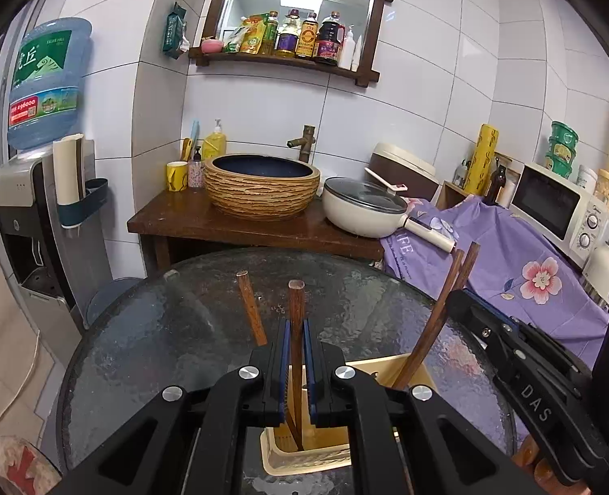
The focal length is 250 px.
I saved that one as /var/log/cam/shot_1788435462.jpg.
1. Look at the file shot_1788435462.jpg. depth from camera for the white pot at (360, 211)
approx. 686 millimetres
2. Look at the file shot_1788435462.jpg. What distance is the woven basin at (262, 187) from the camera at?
approx. 636 millimetres
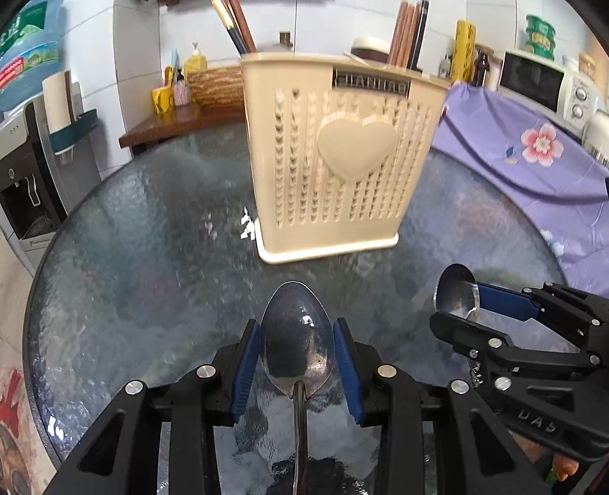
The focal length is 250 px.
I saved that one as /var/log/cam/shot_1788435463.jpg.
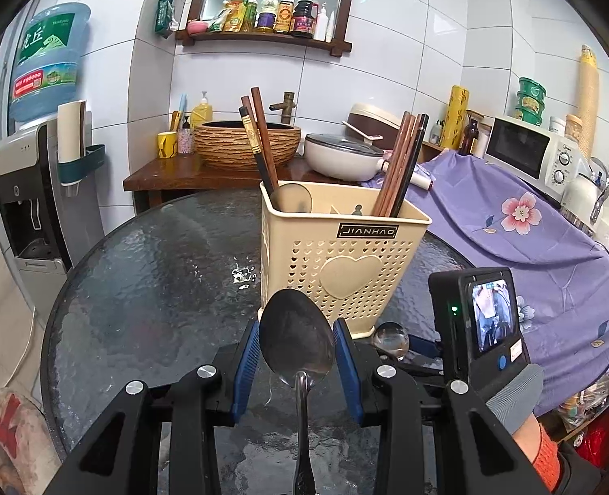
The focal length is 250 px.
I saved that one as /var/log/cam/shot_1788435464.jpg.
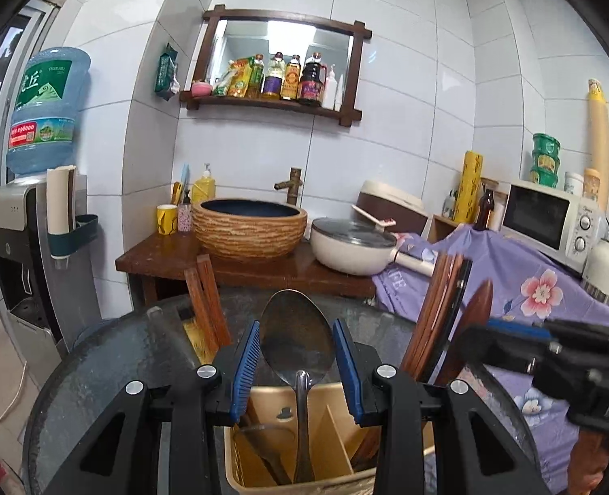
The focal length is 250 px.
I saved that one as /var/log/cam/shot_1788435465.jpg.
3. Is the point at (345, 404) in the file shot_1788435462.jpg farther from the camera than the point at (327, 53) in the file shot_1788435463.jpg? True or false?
false
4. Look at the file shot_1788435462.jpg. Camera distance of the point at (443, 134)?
approx. 995 millimetres
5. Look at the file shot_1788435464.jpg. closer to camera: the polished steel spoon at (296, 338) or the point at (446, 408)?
the point at (446, 408)
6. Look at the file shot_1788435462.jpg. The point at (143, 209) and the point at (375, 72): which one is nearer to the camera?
the point at (143, 209)
